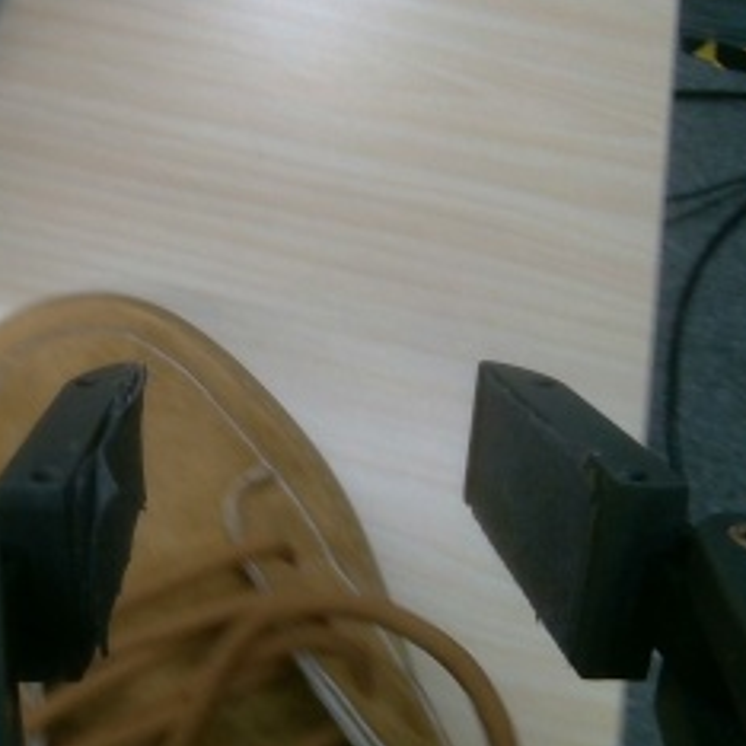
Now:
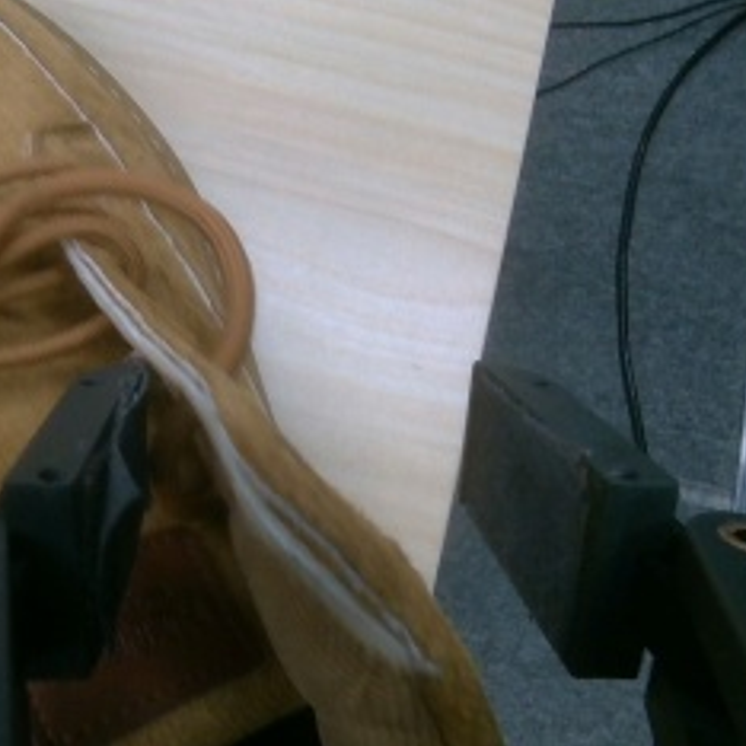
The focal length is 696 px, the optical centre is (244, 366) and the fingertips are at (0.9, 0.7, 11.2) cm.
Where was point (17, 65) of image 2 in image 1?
[203, 413]
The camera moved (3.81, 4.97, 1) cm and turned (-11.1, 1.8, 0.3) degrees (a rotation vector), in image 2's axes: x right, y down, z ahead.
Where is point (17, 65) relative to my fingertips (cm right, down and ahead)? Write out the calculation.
Same point in image 1: (203, 413)
Lens distortion: small
Corrected for the turn = (203, 413) rotated by (11.1, -1.8, -0.3) degrees = (181, 278)
Shift in y = 278 - 65 = 213 px
Pixels from centre = 278 - 366 = -88 px
Depth = (focal length × move down - pixels from centre × move ahead) / shift = (696 × 4.97 - (-88) × 1) / 213 = (3459.12 - (-88)) / 213 = 3547.12 / 213 = 16.7 cm
Right of the camera = (x - centre x) × depth / focal length = (17 - 244) × 16.7 / 696 = -5.4 cm
Down from the camera = (y - centre y) × depth / focal length = (65 - 366) × 16.7 / 696 = -7.2 cm
From the fingertips = (right, down, depth) - fingertips = (-5.4, -7.2, 16.7) - (0.9, 0.7, 11.2) = (-6.3, -7.9, 5.5) cm
Is that point where the fingertips would close? no
